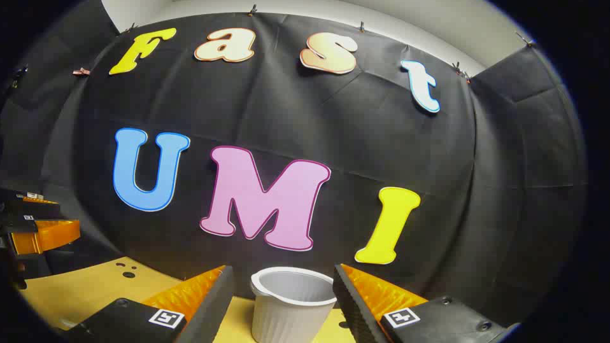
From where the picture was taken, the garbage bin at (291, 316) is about 32 centimetres away.
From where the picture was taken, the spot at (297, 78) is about 62 centimetres away.
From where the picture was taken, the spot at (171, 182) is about 56 centimetres away.
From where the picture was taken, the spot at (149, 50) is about 54 centimetres away.
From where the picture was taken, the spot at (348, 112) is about 63 centimetres away.
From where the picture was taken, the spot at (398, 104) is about 65 centimetres away.
